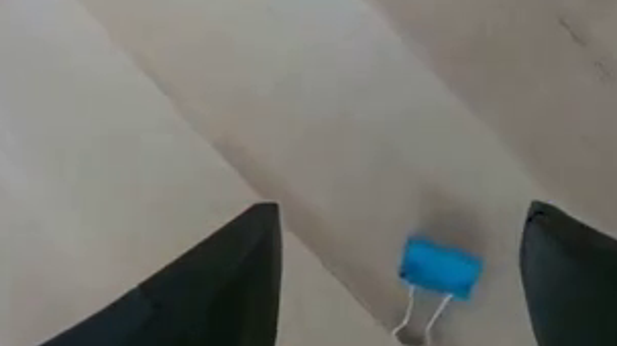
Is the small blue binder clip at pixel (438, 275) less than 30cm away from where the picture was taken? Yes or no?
Yes
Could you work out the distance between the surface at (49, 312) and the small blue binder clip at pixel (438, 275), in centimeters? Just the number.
9.0
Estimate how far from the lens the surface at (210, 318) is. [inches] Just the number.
2.7
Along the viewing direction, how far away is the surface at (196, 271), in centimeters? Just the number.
8.0
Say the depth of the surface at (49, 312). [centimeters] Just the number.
15.9
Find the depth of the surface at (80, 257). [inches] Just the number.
6.1
